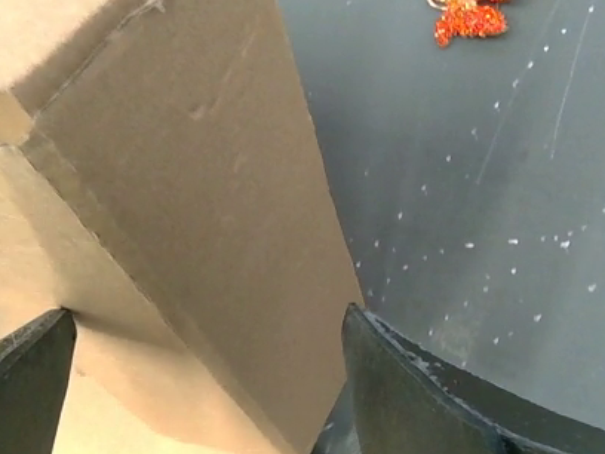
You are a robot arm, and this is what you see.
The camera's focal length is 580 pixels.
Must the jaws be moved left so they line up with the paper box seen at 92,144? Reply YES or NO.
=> YES
